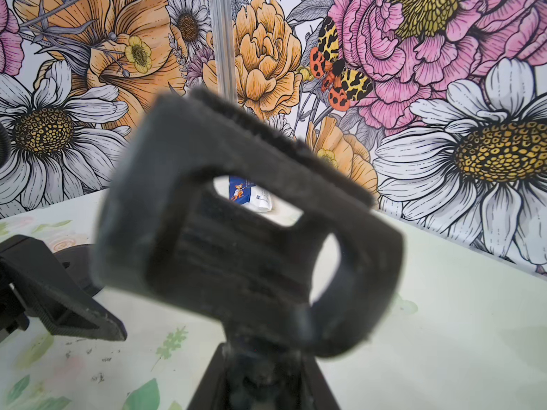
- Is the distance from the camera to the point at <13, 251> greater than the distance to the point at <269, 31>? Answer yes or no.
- No.
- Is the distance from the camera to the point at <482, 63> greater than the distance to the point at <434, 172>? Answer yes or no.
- No.
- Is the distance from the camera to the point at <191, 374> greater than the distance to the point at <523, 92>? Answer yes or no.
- No.
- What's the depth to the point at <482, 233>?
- 39.0 cm.
